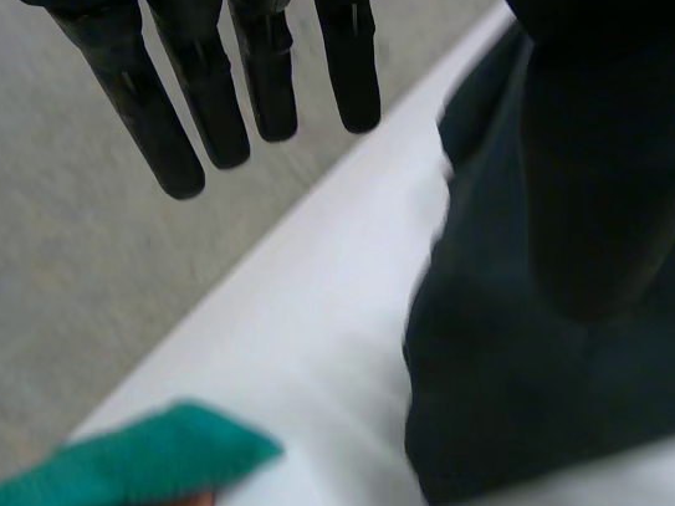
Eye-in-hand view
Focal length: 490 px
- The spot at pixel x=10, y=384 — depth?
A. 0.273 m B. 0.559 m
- B
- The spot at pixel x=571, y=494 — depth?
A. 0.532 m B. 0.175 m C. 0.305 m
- B
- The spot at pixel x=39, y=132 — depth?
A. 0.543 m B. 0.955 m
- A
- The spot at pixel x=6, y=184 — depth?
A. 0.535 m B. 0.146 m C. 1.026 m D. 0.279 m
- A
